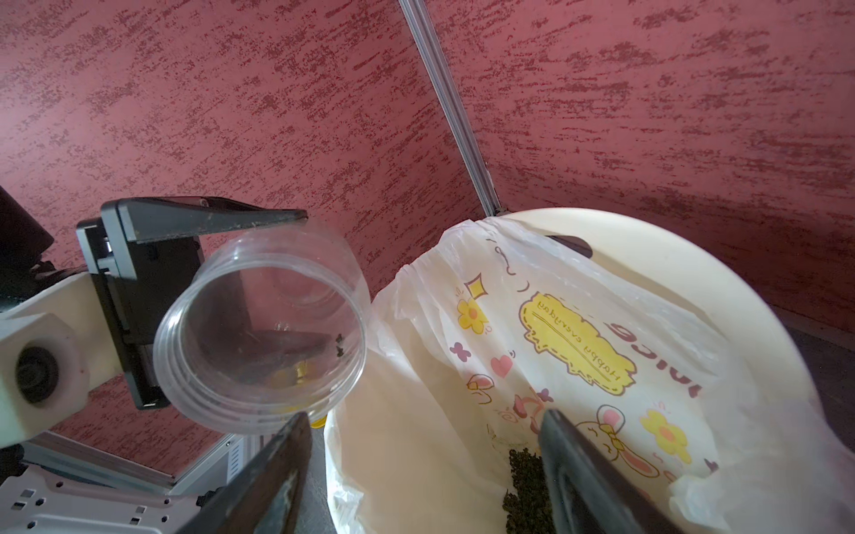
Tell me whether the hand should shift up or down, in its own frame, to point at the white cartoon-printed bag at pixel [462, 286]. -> Down.
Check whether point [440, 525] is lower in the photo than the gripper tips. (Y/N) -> Y.
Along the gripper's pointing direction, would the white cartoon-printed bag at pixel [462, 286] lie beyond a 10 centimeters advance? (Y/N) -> Y.
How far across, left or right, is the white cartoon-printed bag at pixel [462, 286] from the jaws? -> Right by 0.037 meters.
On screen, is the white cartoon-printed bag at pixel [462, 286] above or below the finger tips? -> Above.
